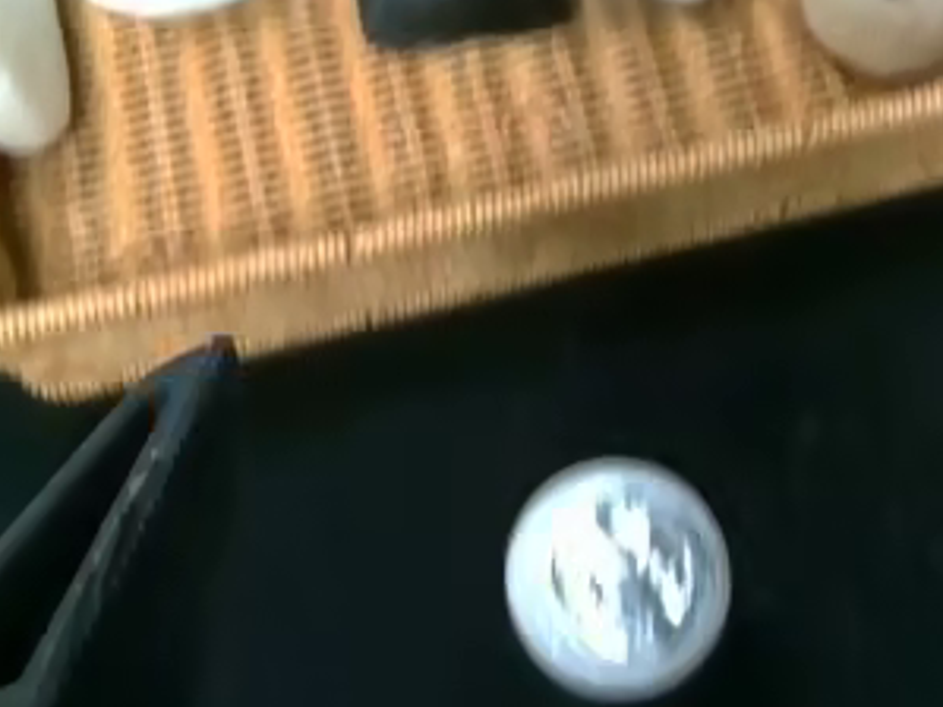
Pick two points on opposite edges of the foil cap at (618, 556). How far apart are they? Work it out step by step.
Actual size ≈ 4.5 cm
Endpoints: (618, 459), (618, 702)
Size in the image = 702 - 459 = 243 px
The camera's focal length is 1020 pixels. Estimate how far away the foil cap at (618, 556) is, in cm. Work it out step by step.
Depth = focal length * actual size / size in the image = 1020 * 4.5 / 243 = 18.9 cm
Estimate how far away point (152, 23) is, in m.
0.365
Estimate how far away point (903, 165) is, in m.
0.330
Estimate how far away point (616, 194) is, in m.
0.288
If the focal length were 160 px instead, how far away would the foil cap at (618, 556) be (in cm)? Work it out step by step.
Depth = focal length * actual size / size in the image = 160 * 4.5 / 243 = 3.0 cm
